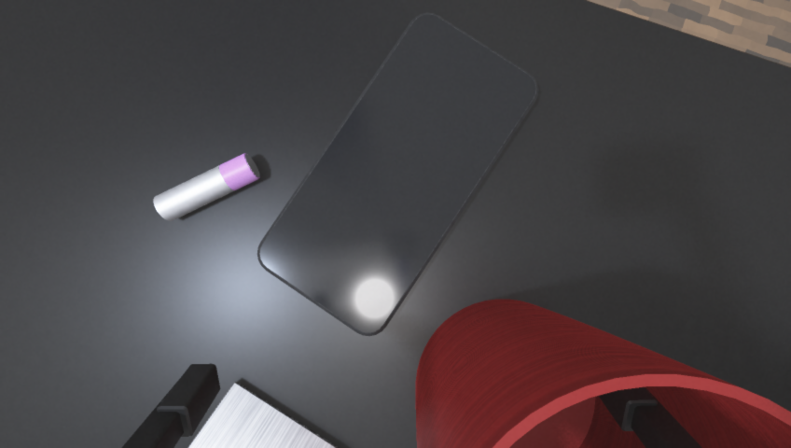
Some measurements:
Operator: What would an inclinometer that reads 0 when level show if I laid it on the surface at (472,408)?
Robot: 90 deg
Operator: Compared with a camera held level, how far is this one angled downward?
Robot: 87 deg
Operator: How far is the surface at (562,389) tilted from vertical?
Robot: 0 deg
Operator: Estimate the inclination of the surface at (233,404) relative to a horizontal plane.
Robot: 24 deg
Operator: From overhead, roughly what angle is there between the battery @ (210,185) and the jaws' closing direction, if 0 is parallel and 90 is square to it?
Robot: 25 deg
